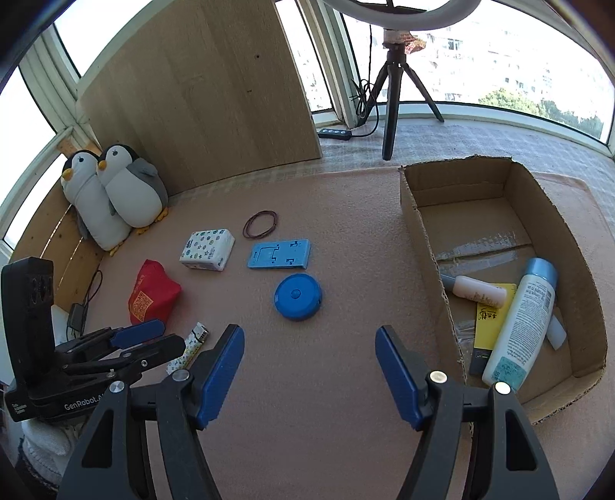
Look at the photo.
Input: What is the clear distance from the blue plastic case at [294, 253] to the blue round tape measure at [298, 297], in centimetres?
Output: 1.6 cm
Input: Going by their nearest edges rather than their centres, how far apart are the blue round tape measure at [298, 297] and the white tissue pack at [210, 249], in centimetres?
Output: 9.6 cm
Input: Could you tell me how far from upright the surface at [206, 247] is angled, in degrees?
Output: 87 deg
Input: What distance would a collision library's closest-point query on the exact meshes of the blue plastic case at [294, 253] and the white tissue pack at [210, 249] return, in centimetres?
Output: 3.3 cm
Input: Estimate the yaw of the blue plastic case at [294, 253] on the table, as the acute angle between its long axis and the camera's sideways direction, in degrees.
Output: 11 deg
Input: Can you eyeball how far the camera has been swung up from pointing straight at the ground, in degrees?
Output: 39 deg
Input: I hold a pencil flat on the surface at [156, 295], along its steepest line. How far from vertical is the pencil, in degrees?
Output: 63 deg
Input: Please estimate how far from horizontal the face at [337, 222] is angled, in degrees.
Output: 0 deg
